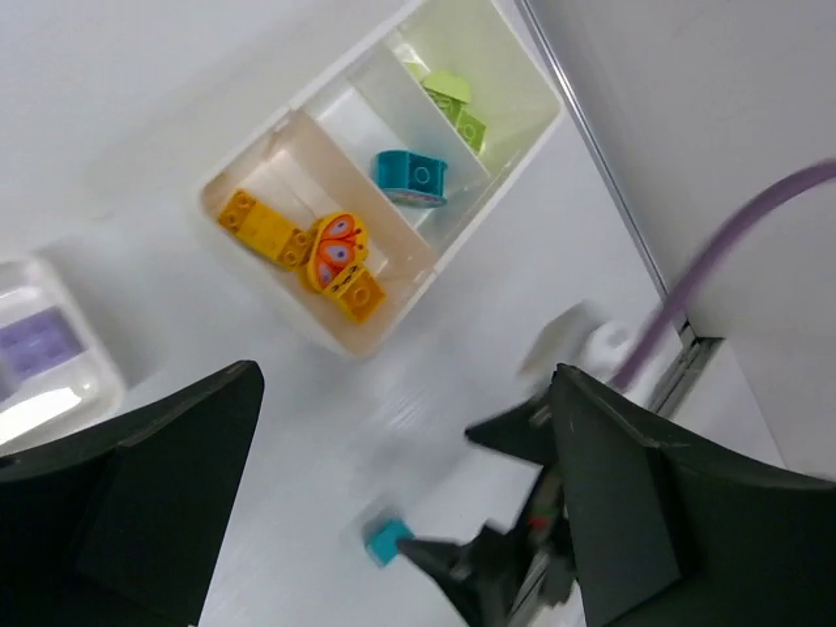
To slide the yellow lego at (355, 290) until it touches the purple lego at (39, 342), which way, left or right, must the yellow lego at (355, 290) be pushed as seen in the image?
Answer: Left
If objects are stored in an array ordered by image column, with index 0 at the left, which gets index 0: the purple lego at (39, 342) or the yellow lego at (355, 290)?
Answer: The purple lego
